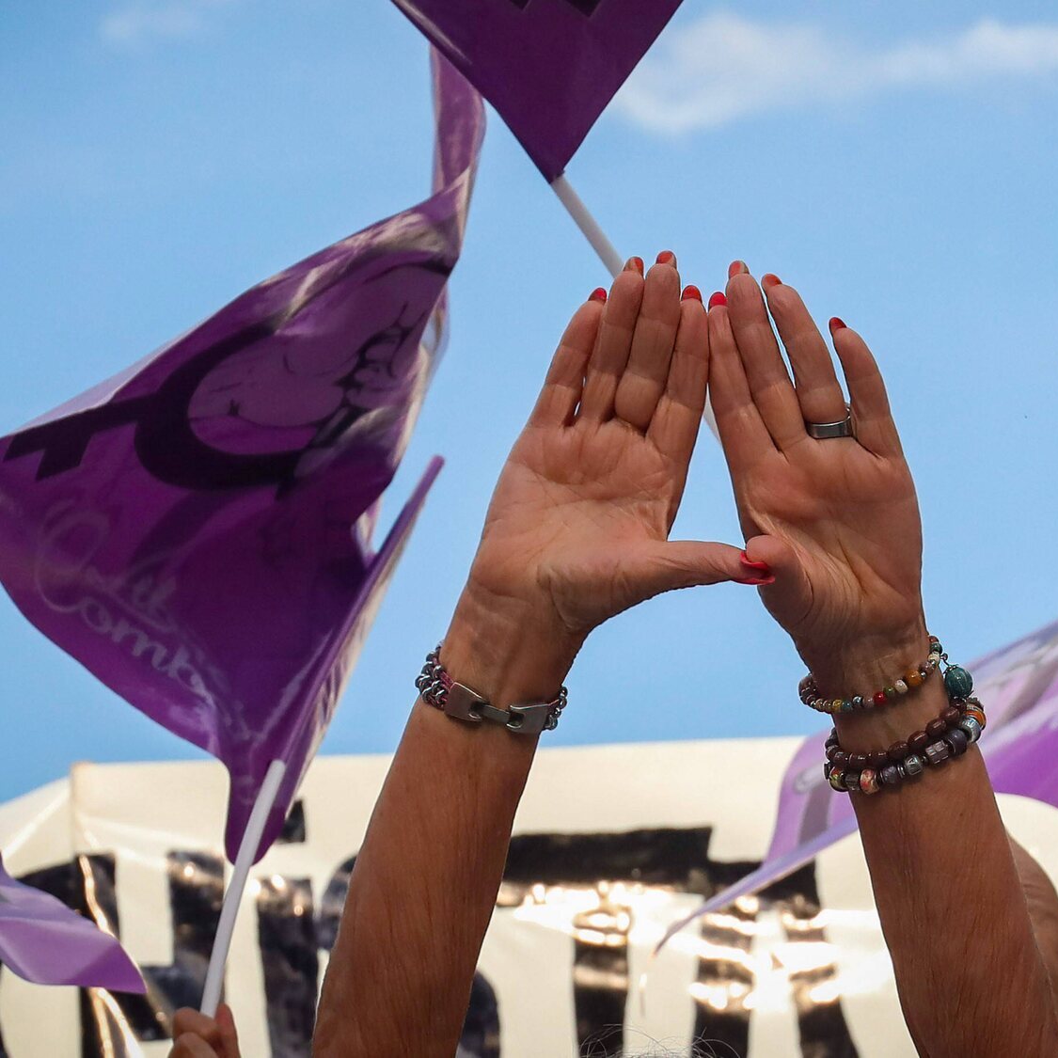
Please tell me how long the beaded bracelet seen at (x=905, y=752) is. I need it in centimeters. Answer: 7.2 cm
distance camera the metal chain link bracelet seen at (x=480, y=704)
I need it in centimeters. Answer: 94.3 cm
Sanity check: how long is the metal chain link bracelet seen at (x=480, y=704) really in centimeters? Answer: 6.3 cm
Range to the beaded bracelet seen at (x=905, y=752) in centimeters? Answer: 95.6 cm
